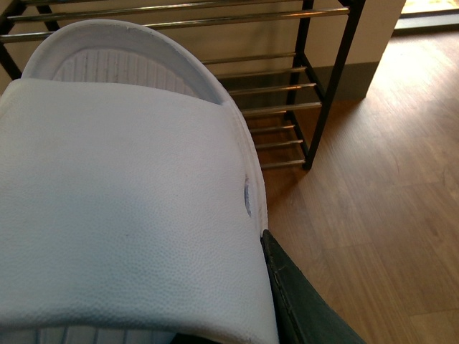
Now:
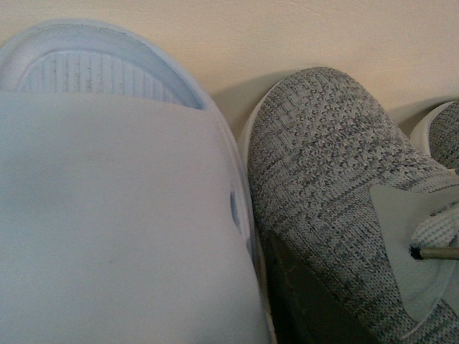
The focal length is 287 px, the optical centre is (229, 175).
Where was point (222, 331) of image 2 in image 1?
on the gripper
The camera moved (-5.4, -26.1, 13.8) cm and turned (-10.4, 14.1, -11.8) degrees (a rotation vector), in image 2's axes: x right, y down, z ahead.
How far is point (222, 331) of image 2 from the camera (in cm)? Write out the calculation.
Same point in image 1: it moves with the camera, so can't triangulate
Depth ≈ 6.0 cm
